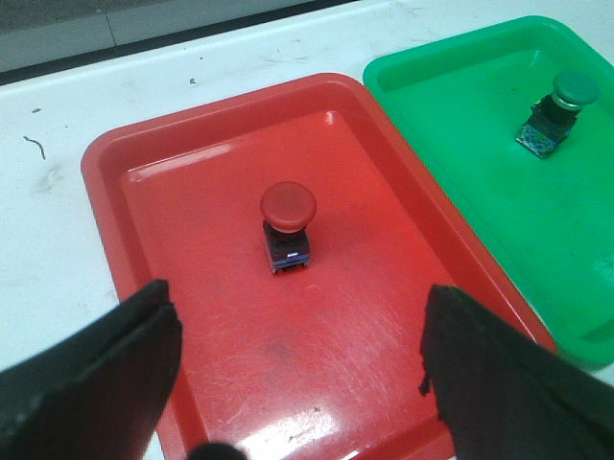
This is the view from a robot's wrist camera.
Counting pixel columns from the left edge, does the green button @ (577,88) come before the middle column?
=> no
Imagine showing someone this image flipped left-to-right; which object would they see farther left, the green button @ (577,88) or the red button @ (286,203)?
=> the green button
